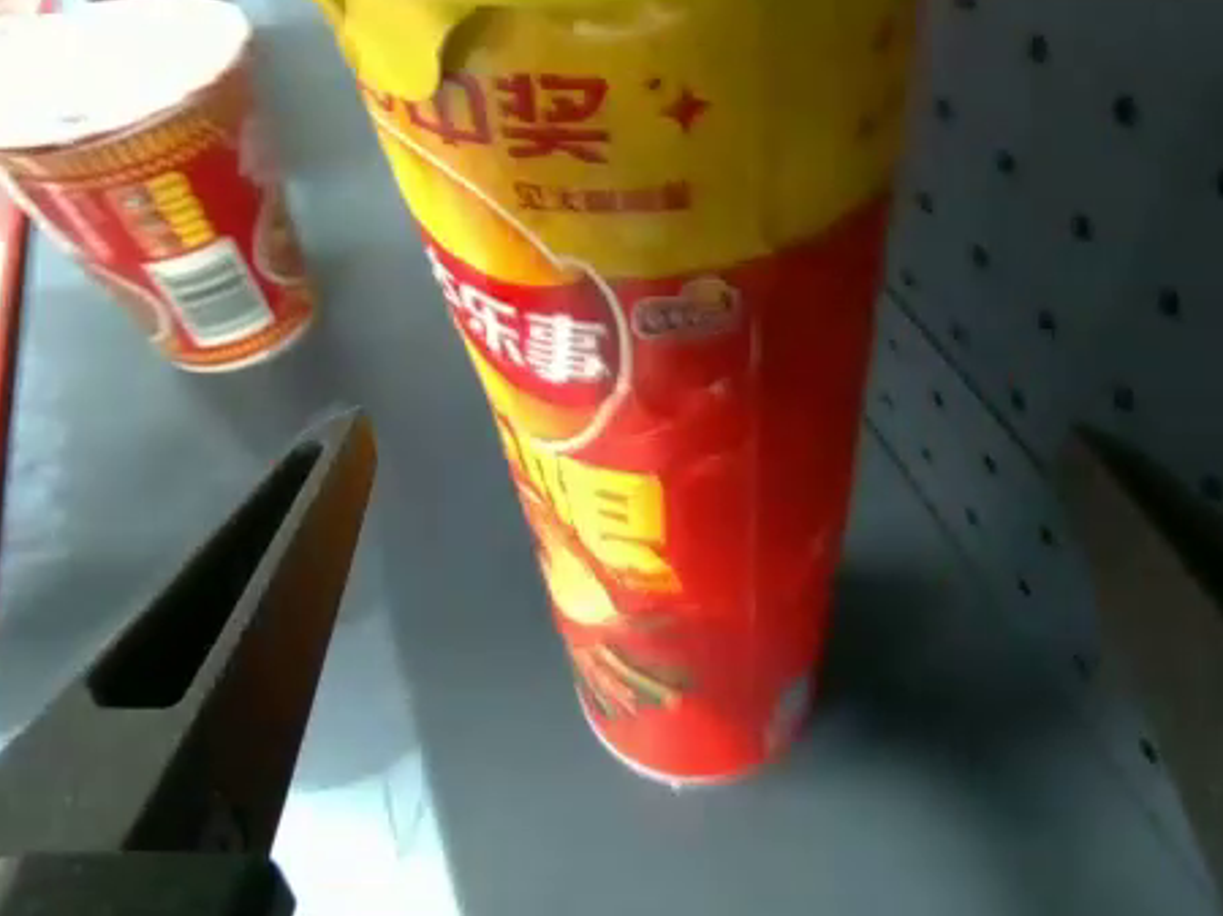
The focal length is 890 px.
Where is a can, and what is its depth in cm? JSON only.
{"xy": [96, 104], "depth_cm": 26.0}
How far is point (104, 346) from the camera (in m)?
0.358
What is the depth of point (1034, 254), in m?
0.191
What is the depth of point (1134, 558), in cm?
10.2
